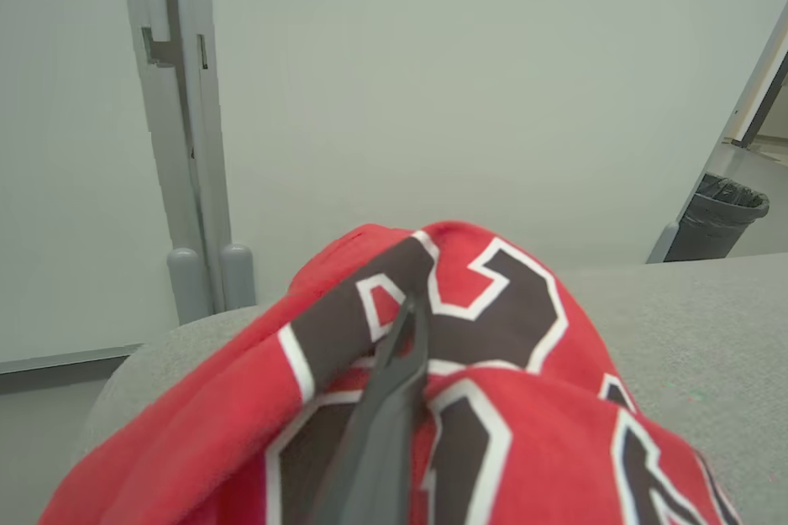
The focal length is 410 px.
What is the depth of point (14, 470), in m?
0.487
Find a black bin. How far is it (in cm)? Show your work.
Pixel: (722, 215)
Endpoints: (683, 212), (738, 240)
Apparent size = √((738 - 683)² + (240 - 212)²) = 62 px
Physical size ≈ 13.9 cm
Depth = focal length × physical size / apparent size = 410 × 13.9 / 62 = 91.9 cm
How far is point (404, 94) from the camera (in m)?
0.546
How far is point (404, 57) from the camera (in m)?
0.520
